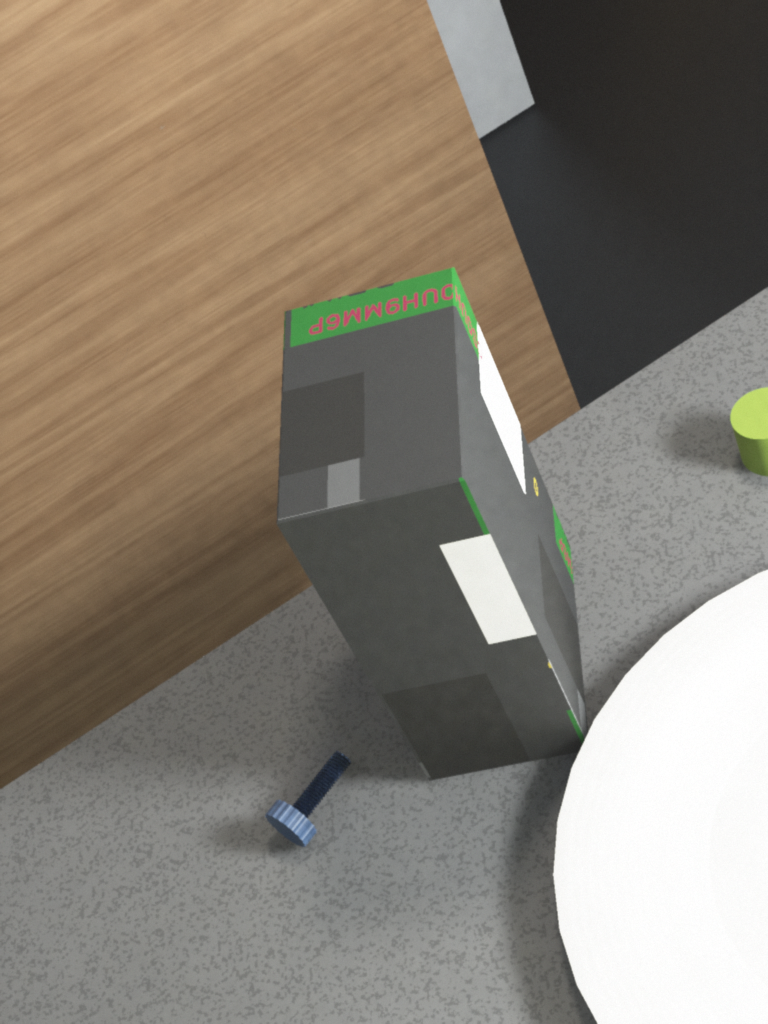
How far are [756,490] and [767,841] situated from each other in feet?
0.52

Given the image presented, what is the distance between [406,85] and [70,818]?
0.53 metres

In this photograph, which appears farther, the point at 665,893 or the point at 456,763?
the point at 456,763

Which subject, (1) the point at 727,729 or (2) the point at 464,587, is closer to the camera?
(2) the point at 464,587

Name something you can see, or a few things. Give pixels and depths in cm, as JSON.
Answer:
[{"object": "bolt", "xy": [307, 802], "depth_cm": 69.8}]

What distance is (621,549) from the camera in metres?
0.74

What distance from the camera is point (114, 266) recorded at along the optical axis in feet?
3.52

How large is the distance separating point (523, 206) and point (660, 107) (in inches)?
7.32

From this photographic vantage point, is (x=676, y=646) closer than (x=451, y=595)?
No

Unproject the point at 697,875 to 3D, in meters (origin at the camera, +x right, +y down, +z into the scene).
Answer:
(0.107, 0.124, 0.634)

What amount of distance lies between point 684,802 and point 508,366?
2.114ft

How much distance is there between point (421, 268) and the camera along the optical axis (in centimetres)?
117.8

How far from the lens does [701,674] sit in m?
0.68

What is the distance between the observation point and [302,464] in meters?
0.60

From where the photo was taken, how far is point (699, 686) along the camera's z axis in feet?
2.21

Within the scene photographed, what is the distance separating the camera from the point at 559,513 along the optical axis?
0.76m

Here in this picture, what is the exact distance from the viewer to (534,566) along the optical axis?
2.159ft

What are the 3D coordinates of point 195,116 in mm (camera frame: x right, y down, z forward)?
(-105, -221, 1040)
